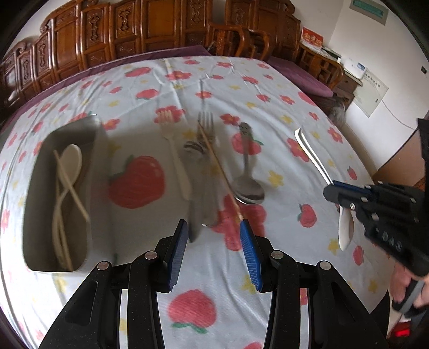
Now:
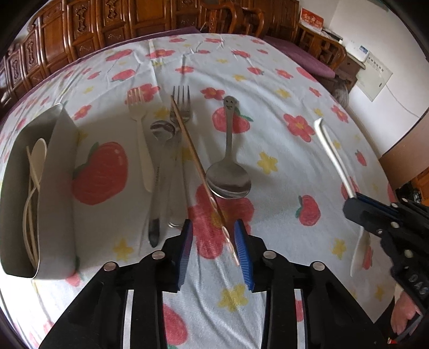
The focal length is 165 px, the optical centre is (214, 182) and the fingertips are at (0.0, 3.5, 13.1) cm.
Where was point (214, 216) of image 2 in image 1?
[237, 218]
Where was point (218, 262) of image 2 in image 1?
[241, 253]
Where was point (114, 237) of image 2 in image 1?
[153, 236]
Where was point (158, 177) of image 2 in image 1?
[193, 188]
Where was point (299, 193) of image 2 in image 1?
[300, 202]
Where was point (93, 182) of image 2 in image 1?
[132, 189]
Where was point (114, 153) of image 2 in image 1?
[150, 166]
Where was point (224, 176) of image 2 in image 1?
[245, 188]
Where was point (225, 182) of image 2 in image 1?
[246, 193]
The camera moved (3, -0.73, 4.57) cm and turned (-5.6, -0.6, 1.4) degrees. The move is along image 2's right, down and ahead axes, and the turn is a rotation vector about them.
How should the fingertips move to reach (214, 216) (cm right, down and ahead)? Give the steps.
In image 1: (237, 218)
Lens distortion: small
Corrected for the turn = (237, 218) rotated by (5.6, 0.6, -1.4) degrees = (239, 201)
Disparity in x = 239 - 214 = 25 px
Pixels from centre = 239 - 214 = 25 px
Depth = (focal length * move right - pixels from centre * move ahead) / disparity = (165 * 3 - 25 * 4.57) / 25 = (495 - 114.25) / 25 = 380.75 / 25 = 15.2 cm
Right of the camera = (x - centre x) * depth / focal length = (214 - 214) * 15.2 / 165 = 0.0 cm
Down from the camera = (y - centre y) * depth / focal length = (216 - 182) * 15.2 / 165 = 3.1 cm
Offset = (right, down, depth) - fingertips = (0.0, 3.1, 15.2) - (0.0, 3.5, 13.1) = (0.0, -0.4, 2.1) cm
Between the fingers? no
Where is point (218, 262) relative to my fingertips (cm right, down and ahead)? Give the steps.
In image 1: (241, 253)
Lens distortion: small
Corrected for the turn = (241, 253) rotated by (5.6, 0.6, -1.4) degrees = (243, 234)
Disparity in y = 234 - 262 = -28 px
Pixels from centre = 234 - 182 = 52 px
Depth = (focal length * move down - pixels from centre * move ahead) / disparity = (165 * (-0.73) - 52 * 4.57) / (-28) = (-120.45 - 237.64) / (-28) = -358.09 / (-28) = 12.8 cm
Right of the camera ≈ 0.4 cm
Down from the camera ≈ 6.7 cm
Offset = (right, down, depth) - fingertips = (0.4, 6.7, 12.8) - (0.0, 3.5, 13.1) = (0.4, 3.2, -0.3) cm
Between the fingers? no
